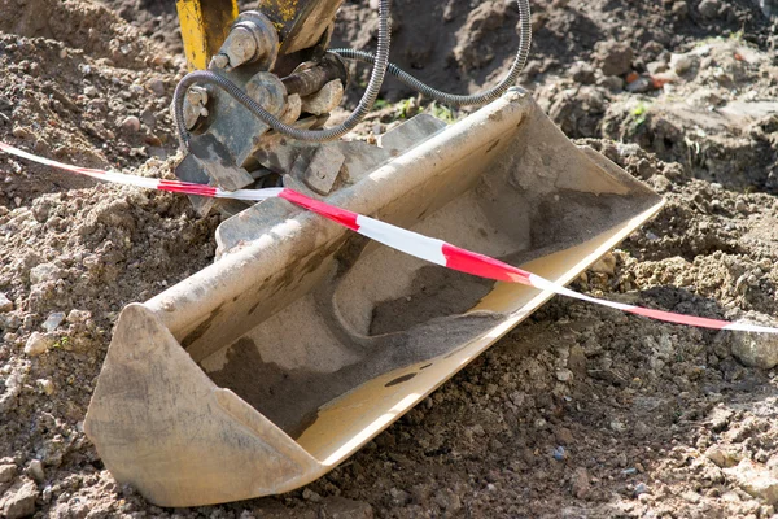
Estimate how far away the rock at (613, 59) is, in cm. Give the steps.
Edge pixels: (592, 55), (633, 55)
True span ≈ 26.3 cm
Span in the image = 633 - 592 = 41 px
Focal length ≈ 1060 px
Depth = focal length × true span / span in the image = 1060 × 26.3 / 41 = 680.0 cm
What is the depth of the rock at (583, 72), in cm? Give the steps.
Edge pixels: (568, 71), (595, 71)
True span ≈ 16.6 cm
Span in the image = 595 - 568 = 27 px
Depth = focal length × true span / span in the image = 1060 × 16.6 / 27 = 651.7 cm
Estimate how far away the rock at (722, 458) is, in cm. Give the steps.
Edge pixels: (705, 451), (738, 464)
True span ≈ 11.9 cm
Span in the image = √((738 - 705)² + (464 - 451)²) = 35 px
Depth = focal length × true span / span in the image = 1060 × 11.9 / 35 = 360.4 cm
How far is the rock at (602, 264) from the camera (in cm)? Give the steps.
Edge pixels: (590, 267), (615, 267)
True span ≈ 11.6 cm
Span in the image = 615 - 590 = 25 px
Depth = focal length × true span / span in the image = 1060 × 11.6 / 25 = 491.8 cm
